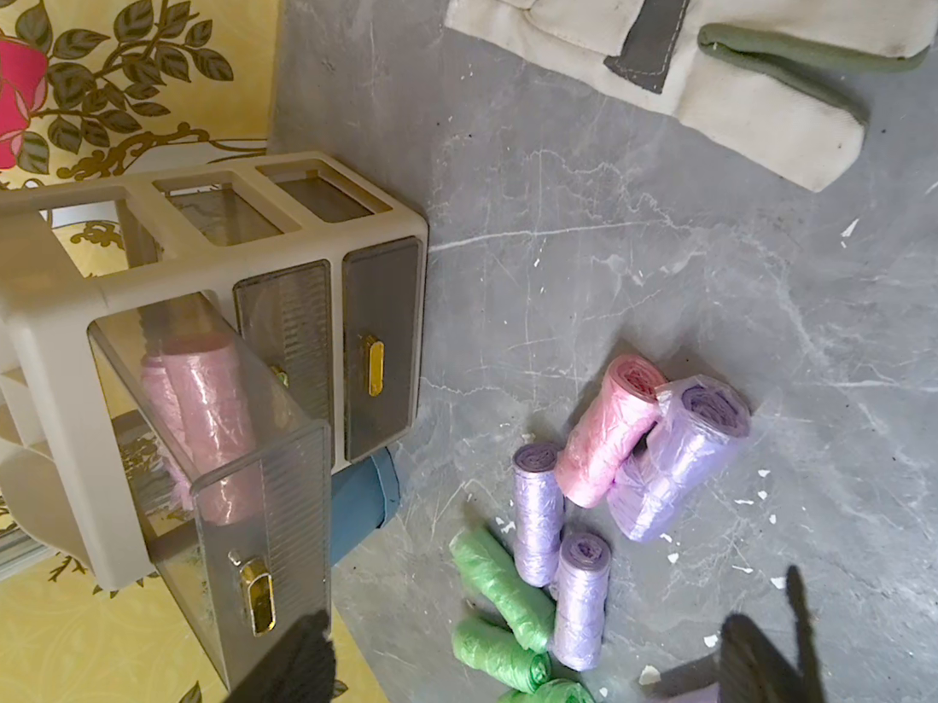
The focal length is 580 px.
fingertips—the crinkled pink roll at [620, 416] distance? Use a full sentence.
The distance from the fingertips to the crinkled pink roll at [620, 416] is 9.3 in.
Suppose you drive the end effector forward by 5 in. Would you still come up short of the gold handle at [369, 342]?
yes
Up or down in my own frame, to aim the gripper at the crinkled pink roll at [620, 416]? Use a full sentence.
In gripper coordinates, the vertical direction toward the crinkled pink roll at [620, 416] is down.
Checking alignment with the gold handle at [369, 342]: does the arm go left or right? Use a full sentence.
To grasp the gold handle at [369, 342], the jaws have to slide left.
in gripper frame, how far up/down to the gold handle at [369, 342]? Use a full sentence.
In the end effector's frame, the vertical correction needed to align with the gold handle at [369, 342] is 5.0 in down.
